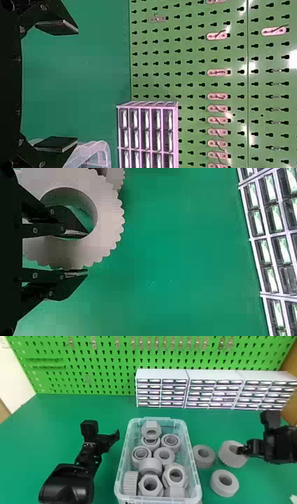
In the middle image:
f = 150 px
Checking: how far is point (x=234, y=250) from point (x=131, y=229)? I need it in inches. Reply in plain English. A straight line from point (x=234, y=250) to point (x=131, y=229) would be 11.6 inches long.
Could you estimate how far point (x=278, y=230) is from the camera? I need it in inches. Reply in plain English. From the viewpoint of this photo, point (x=278, y=230) is 15.0 inches away.
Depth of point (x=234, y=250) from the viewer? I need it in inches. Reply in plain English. In camera coordinates, point (x=234, y=250) has a depth of 16.3 inches.
